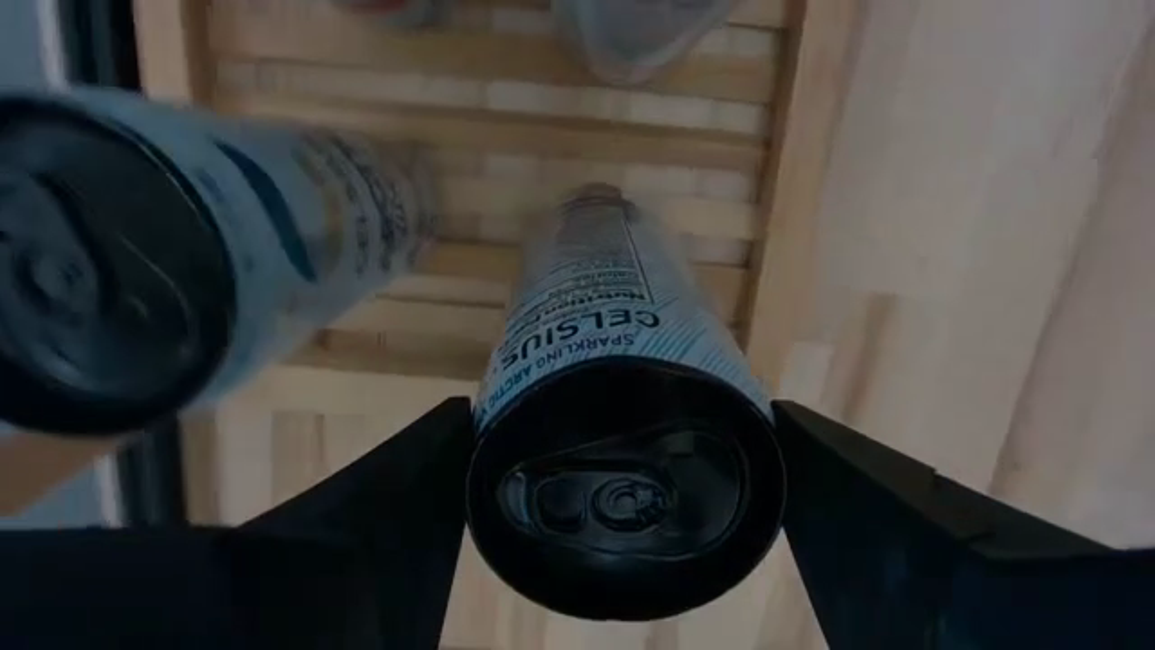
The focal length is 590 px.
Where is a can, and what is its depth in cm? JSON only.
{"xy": [627, 475], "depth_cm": 9.5}
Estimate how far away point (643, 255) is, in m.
0.135
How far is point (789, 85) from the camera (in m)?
0.220
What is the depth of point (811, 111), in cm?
21.9
